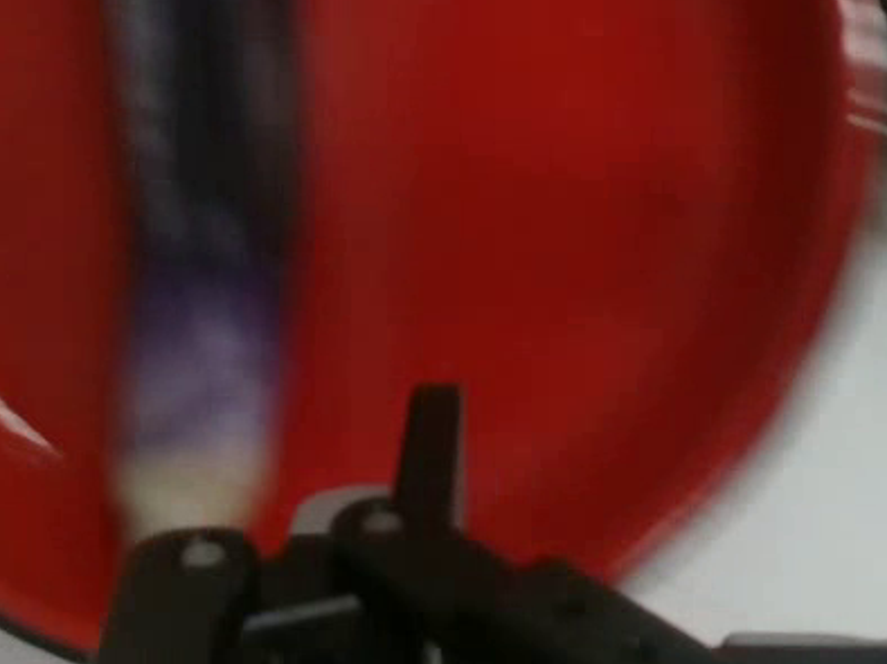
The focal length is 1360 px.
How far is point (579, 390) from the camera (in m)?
0.290
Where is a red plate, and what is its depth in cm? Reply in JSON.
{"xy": [557, 88], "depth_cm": 30.4}
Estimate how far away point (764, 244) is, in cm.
28.4
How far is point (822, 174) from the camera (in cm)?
27.6
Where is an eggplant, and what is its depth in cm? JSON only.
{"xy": [196, 88], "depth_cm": 27.6}
